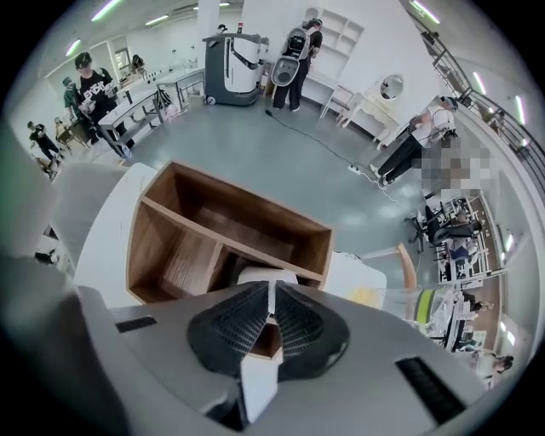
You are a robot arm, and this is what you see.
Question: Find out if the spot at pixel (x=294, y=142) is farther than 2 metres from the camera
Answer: no

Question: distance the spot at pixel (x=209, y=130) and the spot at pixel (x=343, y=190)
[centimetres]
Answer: 174.7 centimetres

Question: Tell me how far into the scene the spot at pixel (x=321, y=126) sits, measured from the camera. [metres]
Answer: 1.805 metres

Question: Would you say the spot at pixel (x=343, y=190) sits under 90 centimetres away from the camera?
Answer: no

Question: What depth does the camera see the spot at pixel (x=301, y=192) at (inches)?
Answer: 48.1 inches

